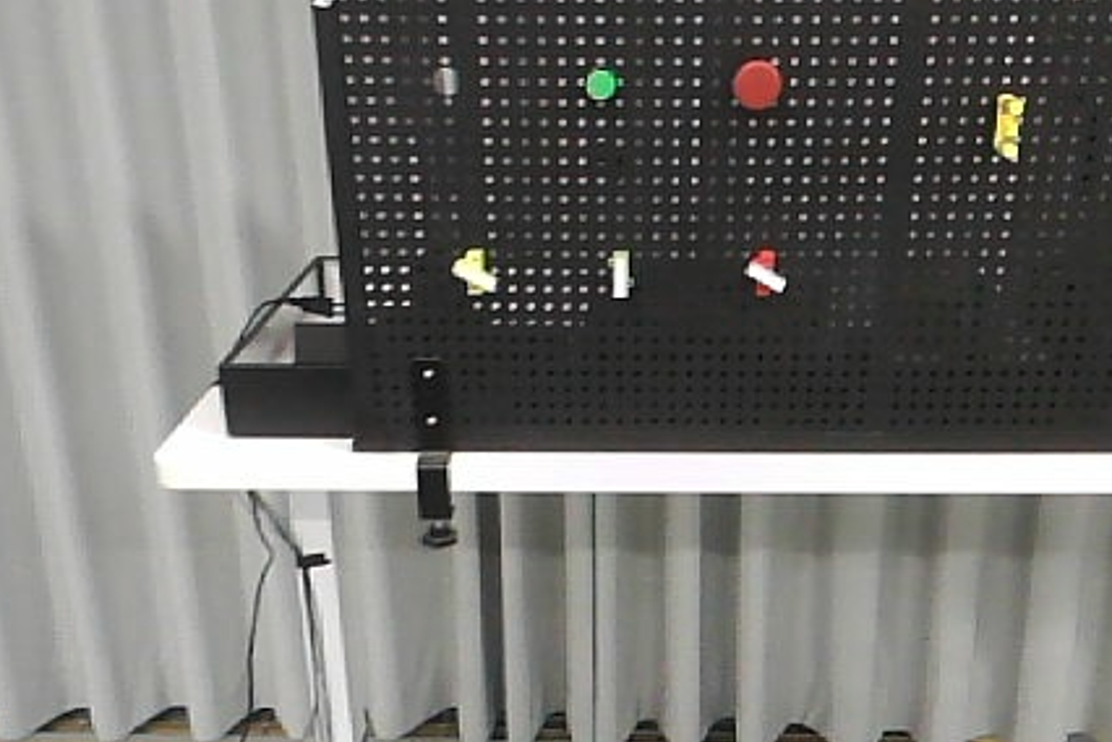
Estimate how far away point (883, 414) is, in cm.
118.9
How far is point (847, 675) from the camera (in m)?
2.063
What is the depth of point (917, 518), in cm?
203.5
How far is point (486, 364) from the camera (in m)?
1.170
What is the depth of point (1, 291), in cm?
199.1
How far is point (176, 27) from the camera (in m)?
1.818
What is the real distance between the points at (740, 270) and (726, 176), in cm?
8.2
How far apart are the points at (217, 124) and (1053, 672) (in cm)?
152.1
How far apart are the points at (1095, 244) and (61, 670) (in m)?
1.852
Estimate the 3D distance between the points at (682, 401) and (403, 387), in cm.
25.9
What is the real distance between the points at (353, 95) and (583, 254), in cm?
23.3
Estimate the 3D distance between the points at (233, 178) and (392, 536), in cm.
58.0
